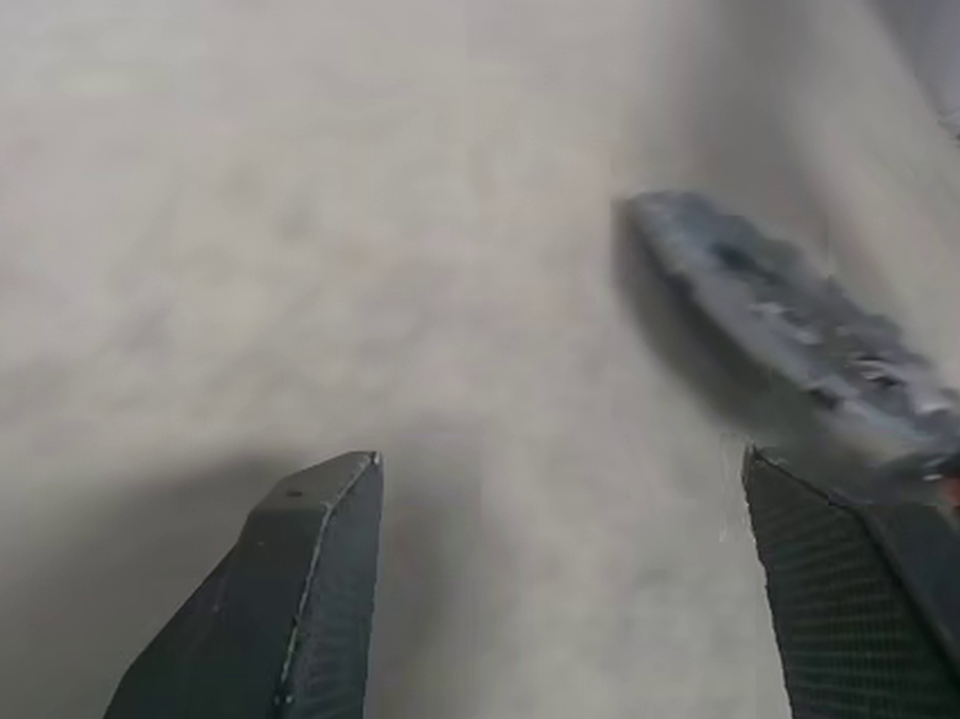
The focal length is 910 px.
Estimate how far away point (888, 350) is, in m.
0.203
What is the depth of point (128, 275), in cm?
11.2
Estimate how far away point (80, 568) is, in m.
0.090
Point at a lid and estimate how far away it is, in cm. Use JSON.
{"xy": [795, 330], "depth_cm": 18.3}
